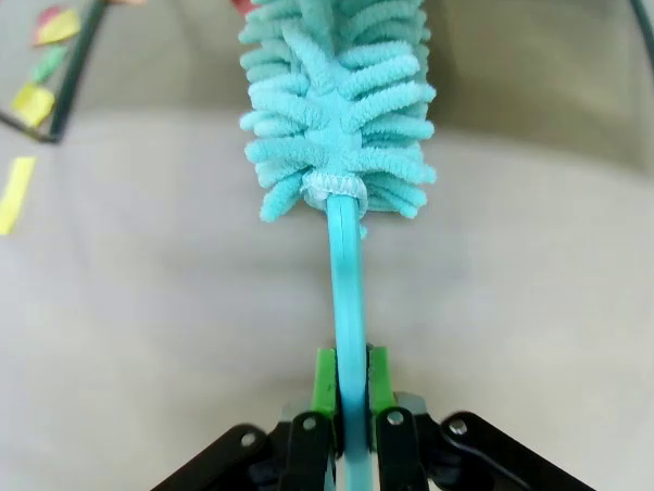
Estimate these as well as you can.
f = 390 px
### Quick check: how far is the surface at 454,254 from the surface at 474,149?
6 centimetres

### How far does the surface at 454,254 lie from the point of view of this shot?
18 centimetres

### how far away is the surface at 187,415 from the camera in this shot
18 centimetres

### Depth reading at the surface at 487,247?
18 centimetres

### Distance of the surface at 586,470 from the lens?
17 centimetres

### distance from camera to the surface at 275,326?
18 centimetres

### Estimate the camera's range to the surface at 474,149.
19 centimetres

